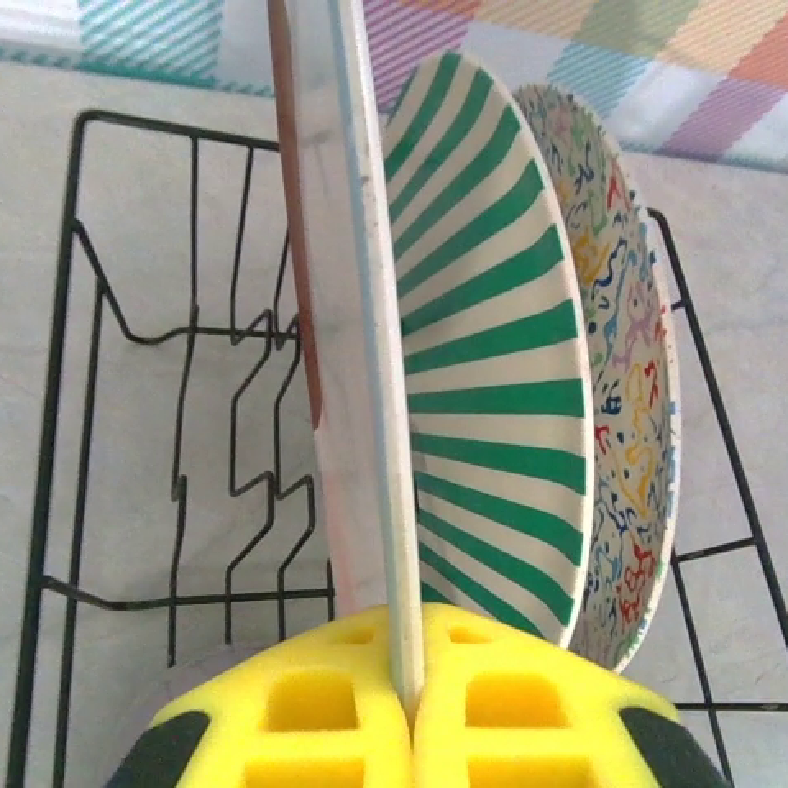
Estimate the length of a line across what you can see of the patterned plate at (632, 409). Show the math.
Real span ≈ 17.1 cm
Opposite edges: (582, 102), (640, 642)
Apparent span = √((640 − 582)² + (642 − 102)²) = 543 px
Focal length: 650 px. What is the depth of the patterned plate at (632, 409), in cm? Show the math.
Distance from the camera = focal length × real span ÷ apparent span = 650 × 17.1 ÷ 543 = 20.5 cm
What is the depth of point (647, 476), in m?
0.195
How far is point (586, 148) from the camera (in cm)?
21.2
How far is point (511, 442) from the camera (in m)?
0.187
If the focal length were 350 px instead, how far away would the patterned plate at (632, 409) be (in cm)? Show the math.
Distance from the camera = focal length × real span ÷ apparent span = 350 × 17.1 ÷ 543 = 11.0 cm
